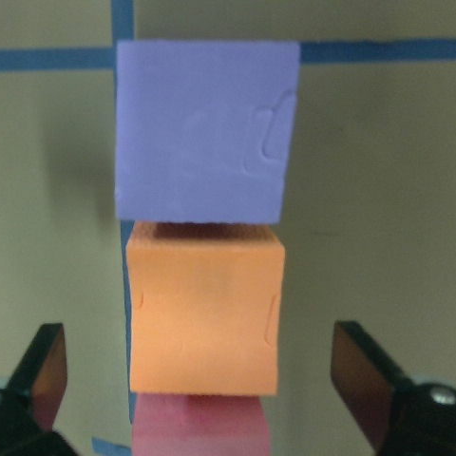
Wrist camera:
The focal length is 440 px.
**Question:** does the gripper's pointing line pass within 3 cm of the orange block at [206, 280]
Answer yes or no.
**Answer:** Yes

